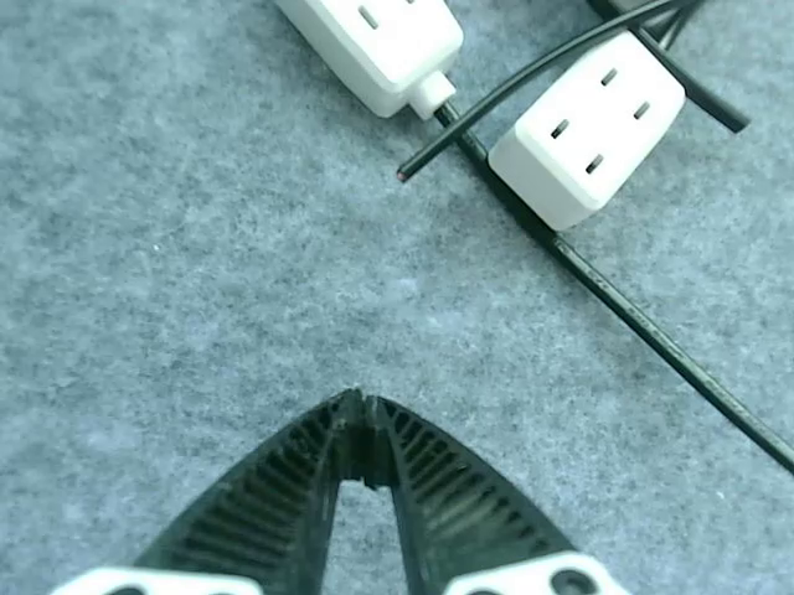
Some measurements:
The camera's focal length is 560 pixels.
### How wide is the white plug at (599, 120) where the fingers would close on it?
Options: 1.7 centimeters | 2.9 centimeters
2.9 centimeters

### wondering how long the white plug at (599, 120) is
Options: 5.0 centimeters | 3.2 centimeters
5.0 centimeters

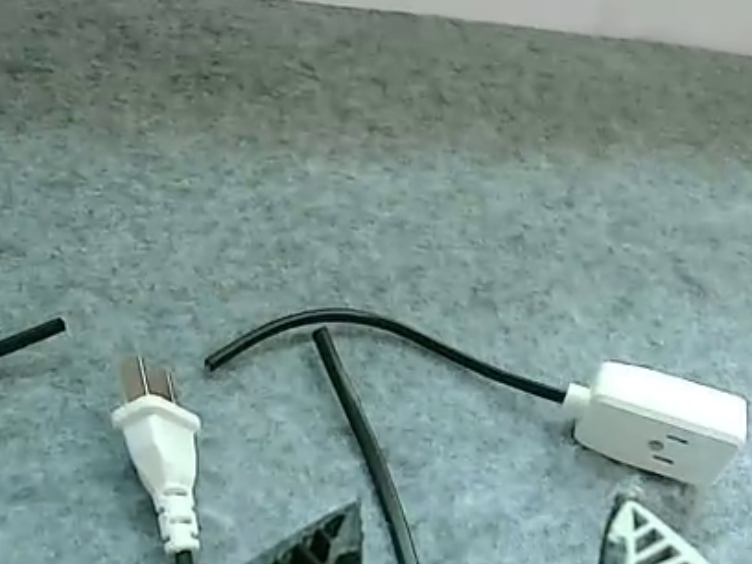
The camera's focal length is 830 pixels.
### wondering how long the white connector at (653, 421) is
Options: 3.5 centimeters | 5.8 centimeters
5.8 centimeters

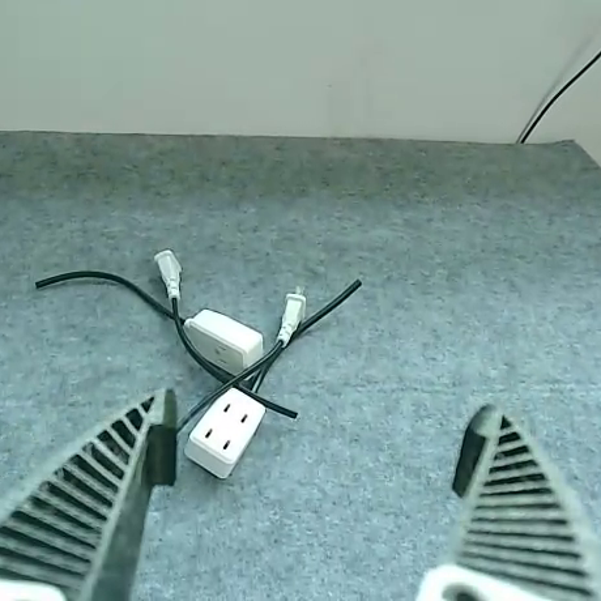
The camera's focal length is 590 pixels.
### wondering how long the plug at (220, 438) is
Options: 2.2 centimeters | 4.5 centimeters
4.5 centimeters

